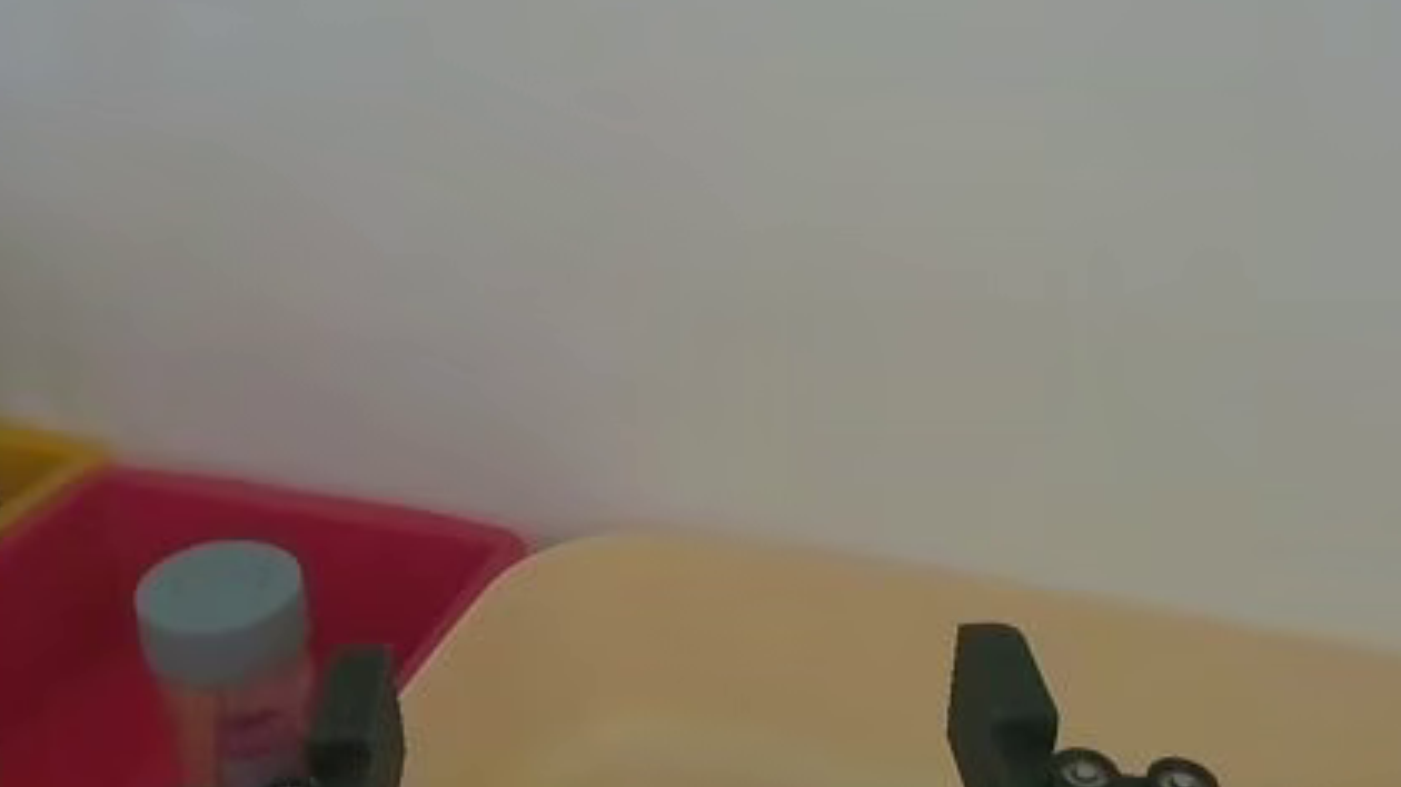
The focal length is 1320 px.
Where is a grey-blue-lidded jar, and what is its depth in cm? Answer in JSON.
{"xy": [221, 605], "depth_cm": 38.4}
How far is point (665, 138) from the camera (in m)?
0.39
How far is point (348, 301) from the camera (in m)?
0.45
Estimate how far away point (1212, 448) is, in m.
0.38
